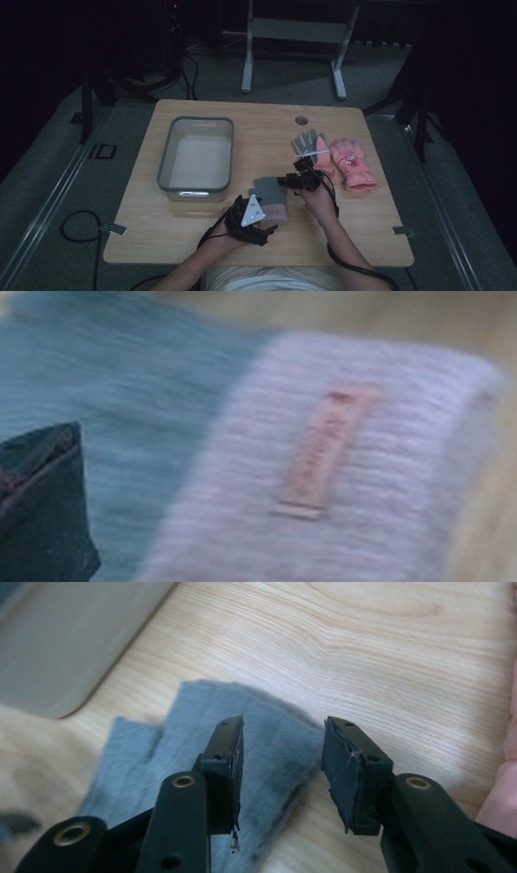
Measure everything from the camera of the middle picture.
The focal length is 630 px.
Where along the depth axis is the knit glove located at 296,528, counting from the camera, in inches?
About 5.0 in.
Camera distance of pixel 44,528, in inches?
About 3.4 in.
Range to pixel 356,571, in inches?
About 4.7 in.
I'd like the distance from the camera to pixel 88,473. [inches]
About 6.4 in.
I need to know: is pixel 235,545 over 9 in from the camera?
Nope.
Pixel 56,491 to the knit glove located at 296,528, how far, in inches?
About 2.1 in.
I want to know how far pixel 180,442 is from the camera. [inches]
About 6.4 in.
